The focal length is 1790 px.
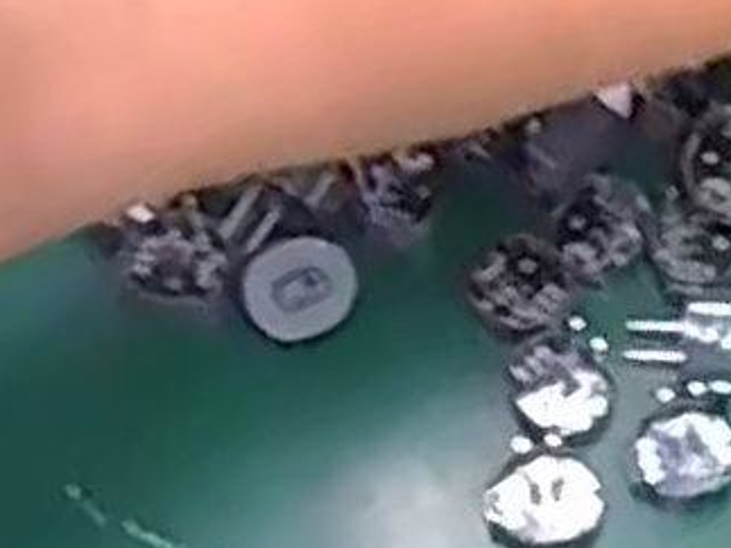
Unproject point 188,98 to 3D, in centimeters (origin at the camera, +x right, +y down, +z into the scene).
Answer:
(-3.4, -3.4, 35.6)

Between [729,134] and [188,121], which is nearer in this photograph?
[188,121]

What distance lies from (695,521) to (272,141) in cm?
15.2

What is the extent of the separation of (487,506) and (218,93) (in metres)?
0.144

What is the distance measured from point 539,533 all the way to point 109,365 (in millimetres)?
121

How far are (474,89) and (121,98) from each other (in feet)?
0.258

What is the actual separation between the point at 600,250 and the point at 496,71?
102 millimetres

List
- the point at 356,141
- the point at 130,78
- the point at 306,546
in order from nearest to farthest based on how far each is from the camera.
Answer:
the point at 130,78 < the point at 356,141 < the point at 306,546

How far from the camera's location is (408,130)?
15.51 inches

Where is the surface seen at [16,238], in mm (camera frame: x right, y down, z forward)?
(-70, -7, 368)

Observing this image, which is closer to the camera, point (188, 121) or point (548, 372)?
point (188, 121)

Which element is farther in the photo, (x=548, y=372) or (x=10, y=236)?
(x=548, y=372)

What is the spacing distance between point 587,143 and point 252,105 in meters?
0.139

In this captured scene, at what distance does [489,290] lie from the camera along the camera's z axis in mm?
468

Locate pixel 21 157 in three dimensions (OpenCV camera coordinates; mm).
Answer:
(-65, -22, 350)

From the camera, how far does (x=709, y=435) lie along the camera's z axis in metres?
0.452

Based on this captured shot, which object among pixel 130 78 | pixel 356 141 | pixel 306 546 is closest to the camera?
pixel 130 78

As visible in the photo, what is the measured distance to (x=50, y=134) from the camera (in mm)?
348

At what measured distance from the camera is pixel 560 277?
46.9 cm

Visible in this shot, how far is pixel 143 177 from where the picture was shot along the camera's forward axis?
0.371m

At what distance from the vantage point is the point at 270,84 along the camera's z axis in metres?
0.361

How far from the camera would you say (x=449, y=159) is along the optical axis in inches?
18.87

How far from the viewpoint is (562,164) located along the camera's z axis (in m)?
0.476
